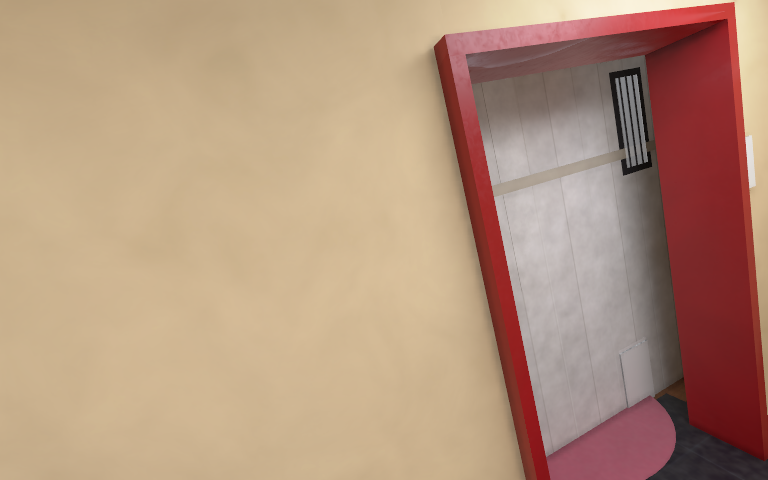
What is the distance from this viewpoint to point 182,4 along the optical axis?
0.78 m

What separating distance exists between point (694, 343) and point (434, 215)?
5.974ft

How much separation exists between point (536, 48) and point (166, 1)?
106.0 cm

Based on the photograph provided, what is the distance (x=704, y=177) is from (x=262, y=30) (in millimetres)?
1964

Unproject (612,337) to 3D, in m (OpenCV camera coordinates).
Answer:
(1.444, 0.616, 2.047)

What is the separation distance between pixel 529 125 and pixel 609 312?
127.1cm

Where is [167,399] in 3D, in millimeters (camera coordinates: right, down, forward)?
(-549, 405, 822)

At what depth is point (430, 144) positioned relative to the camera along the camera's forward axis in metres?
1.01

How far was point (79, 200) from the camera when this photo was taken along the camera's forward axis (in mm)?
739

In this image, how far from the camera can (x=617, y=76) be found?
1913mm

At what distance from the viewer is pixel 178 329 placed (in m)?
0.82

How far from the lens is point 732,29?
132.6 centimetres

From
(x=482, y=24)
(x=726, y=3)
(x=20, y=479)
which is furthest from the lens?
(x=726, y=3)

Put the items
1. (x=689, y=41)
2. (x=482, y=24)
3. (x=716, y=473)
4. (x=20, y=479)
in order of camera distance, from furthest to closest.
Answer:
(x=716, y=473) > (x=689, y=41) > (x=482, y=24) > (x=20, y=479)

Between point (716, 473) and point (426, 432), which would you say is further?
point (716, 473)

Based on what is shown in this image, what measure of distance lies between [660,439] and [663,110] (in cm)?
181.8

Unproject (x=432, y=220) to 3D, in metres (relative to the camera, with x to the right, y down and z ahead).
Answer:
(0.154, -0.062, 1.027)

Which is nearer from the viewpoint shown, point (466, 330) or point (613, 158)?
point (466, 330)

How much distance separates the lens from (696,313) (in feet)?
5.63

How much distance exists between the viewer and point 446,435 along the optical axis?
43.14 inches

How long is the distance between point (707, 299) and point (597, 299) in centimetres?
48.1

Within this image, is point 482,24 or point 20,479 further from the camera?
point 482,24

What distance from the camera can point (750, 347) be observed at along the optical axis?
1.55 meters
